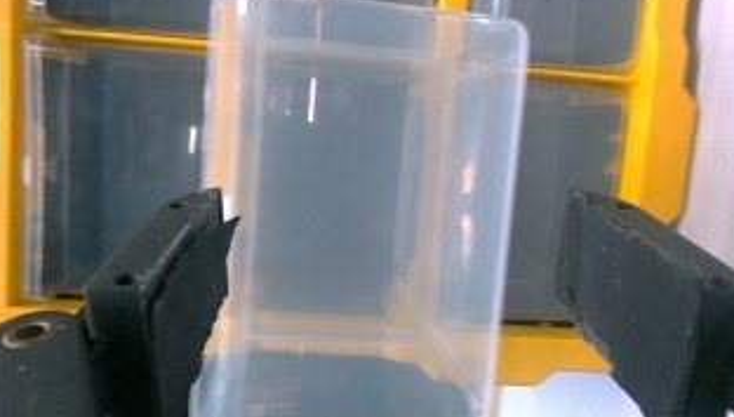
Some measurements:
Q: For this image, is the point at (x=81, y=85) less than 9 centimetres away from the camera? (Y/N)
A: N
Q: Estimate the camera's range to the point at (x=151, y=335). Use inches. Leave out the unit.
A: 2.7
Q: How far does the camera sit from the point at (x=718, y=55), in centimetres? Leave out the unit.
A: 22.4
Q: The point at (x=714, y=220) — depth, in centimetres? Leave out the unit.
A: 22.3
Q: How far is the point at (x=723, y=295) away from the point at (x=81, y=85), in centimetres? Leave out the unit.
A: 24.0
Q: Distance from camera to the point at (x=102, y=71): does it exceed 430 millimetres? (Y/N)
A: N
